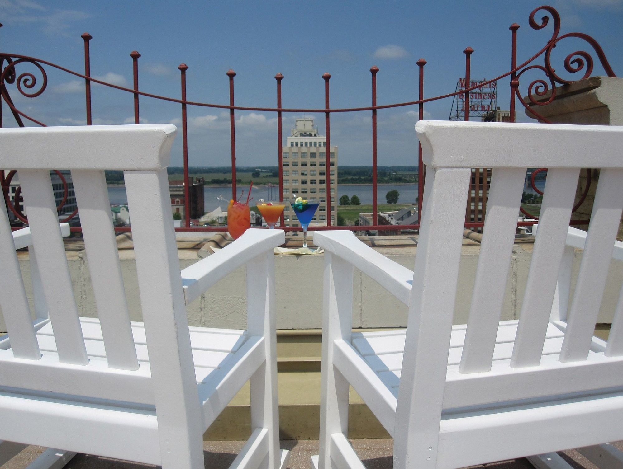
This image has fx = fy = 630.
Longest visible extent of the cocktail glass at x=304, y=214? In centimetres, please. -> 17.0 cm.
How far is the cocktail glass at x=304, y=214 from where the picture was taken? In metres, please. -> 2.187 m.
